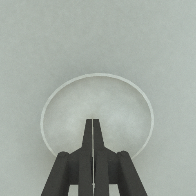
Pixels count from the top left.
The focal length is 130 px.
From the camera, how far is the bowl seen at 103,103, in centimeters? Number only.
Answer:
17.1
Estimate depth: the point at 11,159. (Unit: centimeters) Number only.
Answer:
19.7
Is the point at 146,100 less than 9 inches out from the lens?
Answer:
Yes
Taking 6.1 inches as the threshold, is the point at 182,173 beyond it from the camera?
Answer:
Yes
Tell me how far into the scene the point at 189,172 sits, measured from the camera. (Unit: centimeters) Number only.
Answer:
23.7
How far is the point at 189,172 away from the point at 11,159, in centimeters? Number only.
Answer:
30.6
